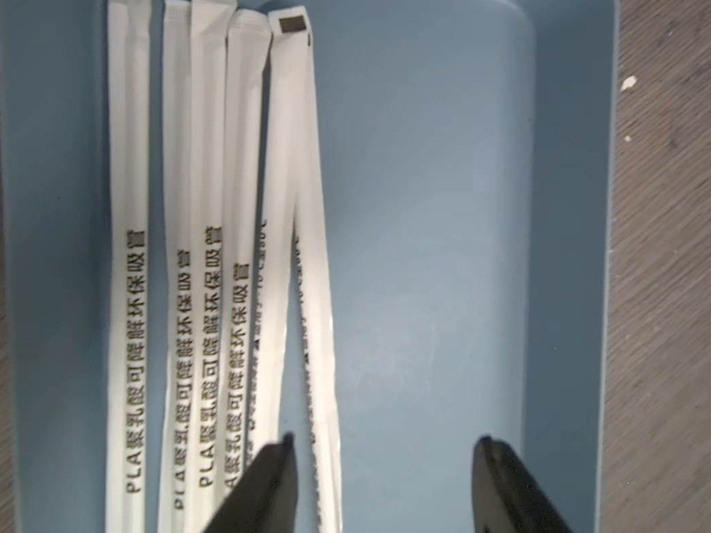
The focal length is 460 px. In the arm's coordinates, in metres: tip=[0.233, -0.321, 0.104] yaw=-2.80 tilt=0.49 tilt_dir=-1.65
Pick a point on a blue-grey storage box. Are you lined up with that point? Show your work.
Blue-grey storage box: at (461, 1)
Spot straight below the gripper: (328, 351)
Gap right in the picture ≈ 0.053 m
Gap up in the picture ≈ 0.128 m
Picture right, in the arm's axes = (cos(yaw), sin(yaw)) = (cos(-2.80), sin(-2.80)) = (-0.942, -0.335)
Picture up, in the arm's axes = (-sin(yaw), cos(yaw)) = (0.335, -0.942)
Move = gap right × picture right + gap up × picture up = 0.053 × (-0.942, -0.335) + 0.128 × (0.335, -0.942) = (-0.007, -0.138) m
Target = tip + move = (0.233, -0.321) + (-0.007, -0.138) = (0.226, -0.459) m
Distance to move = √((-0.007)² + (-0.138)²) = 0.138 m
Lined up (within 0.02 m)? 0.138 ≥ 0.02, so no
